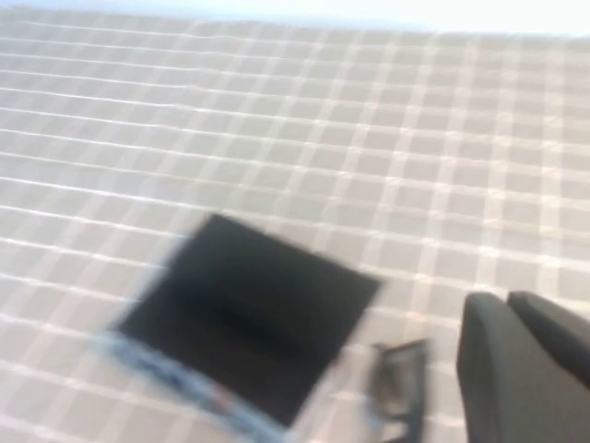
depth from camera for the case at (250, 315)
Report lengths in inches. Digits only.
16.2

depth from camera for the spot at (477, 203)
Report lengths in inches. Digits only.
20.2

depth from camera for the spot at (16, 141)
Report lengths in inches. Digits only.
25.4

